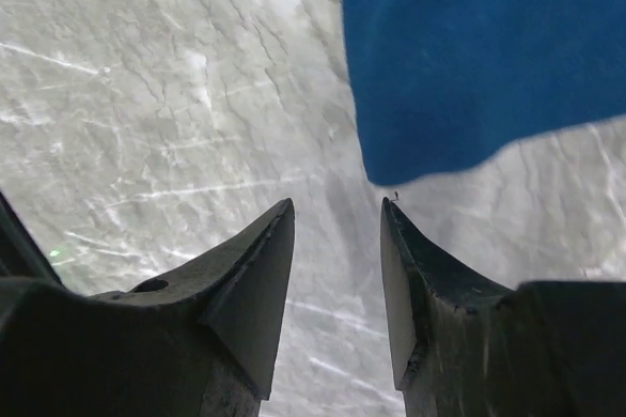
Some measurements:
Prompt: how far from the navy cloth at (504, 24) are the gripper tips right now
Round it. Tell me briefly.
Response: The distance separating the navy cloth at (504, 24) from the fingertips is 8 centimeters.

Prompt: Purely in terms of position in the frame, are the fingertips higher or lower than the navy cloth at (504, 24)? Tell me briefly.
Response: The fingertips are lower in the frame.

